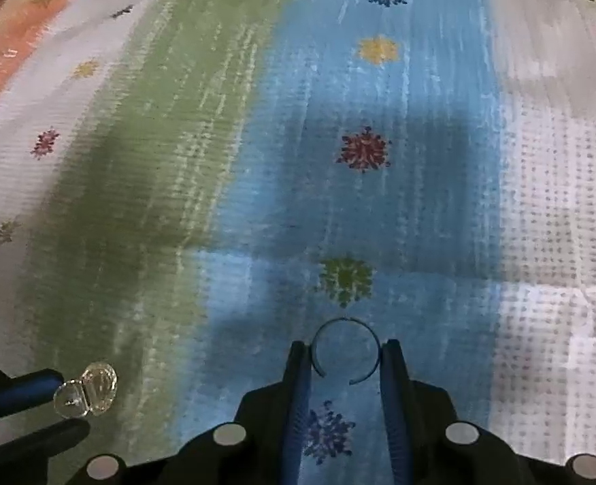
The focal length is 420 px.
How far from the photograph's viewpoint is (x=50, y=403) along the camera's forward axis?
158 millimetres

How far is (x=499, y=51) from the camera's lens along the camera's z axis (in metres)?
0.184

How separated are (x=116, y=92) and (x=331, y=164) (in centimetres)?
14.2

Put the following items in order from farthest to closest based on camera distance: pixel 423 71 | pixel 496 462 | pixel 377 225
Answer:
pixel 423 71 > pixel 377 225 > pixel 496 462

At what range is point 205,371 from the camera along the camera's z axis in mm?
152

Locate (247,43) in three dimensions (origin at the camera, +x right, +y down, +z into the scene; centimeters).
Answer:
(-3.0, -11.1, 21.5)

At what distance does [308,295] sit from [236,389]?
0.044 m

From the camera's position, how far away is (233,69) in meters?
0.209

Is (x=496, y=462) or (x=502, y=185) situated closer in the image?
(x=496, y=462)

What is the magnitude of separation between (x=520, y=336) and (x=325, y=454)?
83mm

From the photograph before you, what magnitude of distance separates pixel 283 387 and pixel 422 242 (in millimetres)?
85

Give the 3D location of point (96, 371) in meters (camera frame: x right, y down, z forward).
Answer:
(-0.077, 0.047, 0.139)

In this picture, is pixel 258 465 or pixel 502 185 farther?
pixel 502 185

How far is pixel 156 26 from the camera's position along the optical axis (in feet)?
0.788

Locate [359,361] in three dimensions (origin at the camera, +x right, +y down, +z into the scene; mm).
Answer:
(21, 42, 144)

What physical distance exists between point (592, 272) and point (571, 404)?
5.4 cm

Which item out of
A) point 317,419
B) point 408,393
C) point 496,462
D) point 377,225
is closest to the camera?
point 496,462

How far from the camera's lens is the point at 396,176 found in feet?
0.548

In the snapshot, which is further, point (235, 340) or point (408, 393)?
point (235, 340)

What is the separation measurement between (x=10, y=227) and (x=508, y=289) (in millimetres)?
251

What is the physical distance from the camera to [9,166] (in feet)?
0.712

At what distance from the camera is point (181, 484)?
64 mm

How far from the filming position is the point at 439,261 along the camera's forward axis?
5.93 inches
